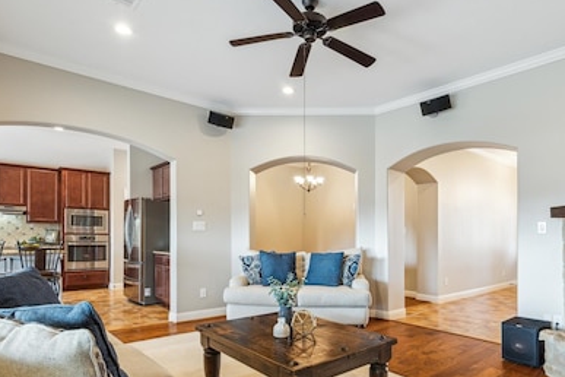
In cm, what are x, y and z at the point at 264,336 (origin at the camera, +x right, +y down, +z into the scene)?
(-11, 106, 261)

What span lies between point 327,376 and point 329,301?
223cm

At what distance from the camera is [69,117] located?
4.34 metres

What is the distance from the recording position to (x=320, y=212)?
7961 mm

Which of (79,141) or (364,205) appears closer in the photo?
(364,205)

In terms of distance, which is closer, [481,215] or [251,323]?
[251,323]

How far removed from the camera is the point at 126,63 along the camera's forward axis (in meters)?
4.28

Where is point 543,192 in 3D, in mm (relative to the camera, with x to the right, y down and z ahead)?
(2634, 43, 3525)

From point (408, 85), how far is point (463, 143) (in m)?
0.97

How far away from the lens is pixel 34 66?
4.20 m

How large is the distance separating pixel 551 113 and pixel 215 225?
13.8ft

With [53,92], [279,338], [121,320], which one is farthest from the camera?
[121,320]

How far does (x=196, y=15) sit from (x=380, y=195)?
318 cm

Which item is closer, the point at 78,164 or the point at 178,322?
the point at 178,322

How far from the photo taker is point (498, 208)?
7449mm

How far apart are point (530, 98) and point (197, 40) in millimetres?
3332

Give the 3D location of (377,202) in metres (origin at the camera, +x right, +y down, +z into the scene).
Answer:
(1.37, 0.22, 5.20)

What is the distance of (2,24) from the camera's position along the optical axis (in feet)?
12.0

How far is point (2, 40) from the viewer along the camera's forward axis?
394cm

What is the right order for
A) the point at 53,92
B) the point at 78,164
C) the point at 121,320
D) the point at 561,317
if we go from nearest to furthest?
the point at 561,317 → the point at 53,92 → the point at 121,320 → the point at 78,164

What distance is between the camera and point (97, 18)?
343 centimetres

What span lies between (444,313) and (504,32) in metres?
3.80

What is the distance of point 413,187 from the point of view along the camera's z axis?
6838 mm
